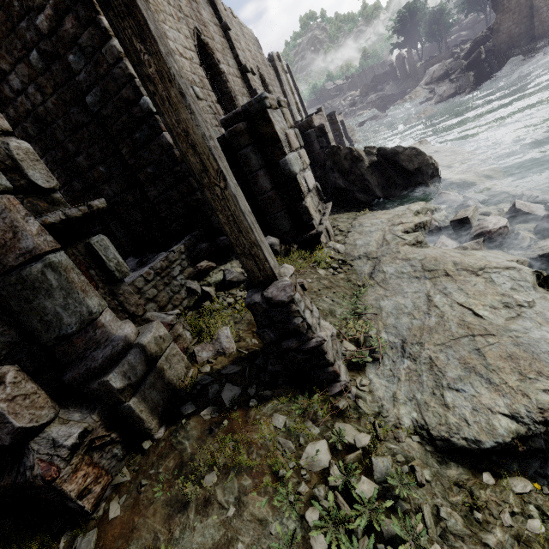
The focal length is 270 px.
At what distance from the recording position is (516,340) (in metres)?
2.89

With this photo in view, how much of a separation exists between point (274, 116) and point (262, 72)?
15248 mm

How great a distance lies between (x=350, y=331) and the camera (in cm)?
406

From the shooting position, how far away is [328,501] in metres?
2.15

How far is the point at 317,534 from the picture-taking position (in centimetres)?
195

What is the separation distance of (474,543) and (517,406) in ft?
3.79

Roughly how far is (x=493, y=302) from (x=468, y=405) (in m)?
1.53

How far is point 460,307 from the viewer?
358 centimetres

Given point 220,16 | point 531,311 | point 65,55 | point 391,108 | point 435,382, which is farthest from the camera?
point 391,108

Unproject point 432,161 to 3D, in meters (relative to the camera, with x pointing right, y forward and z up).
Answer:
(5.20, 9.02, 3.71)

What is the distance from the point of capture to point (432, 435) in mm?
2547

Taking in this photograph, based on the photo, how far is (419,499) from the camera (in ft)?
7.09

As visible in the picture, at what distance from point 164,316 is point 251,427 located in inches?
80.9

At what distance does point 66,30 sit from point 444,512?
9130 mm

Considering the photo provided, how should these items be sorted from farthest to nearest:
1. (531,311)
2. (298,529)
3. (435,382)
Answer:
(531,311)
(435,382)
(298,529)

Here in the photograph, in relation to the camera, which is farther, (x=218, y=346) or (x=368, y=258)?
(x=368, y=258)

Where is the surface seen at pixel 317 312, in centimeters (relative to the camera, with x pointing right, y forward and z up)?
(54, 342, -48)

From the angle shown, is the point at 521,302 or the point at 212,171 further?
the point at 521,302

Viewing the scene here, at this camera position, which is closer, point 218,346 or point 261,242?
point 261,242

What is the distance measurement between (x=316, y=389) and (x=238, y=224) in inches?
76.3

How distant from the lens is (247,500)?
2.20 m

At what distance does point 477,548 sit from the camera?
1875 mm

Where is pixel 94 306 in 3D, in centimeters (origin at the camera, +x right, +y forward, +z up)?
(-185, 283, -33)
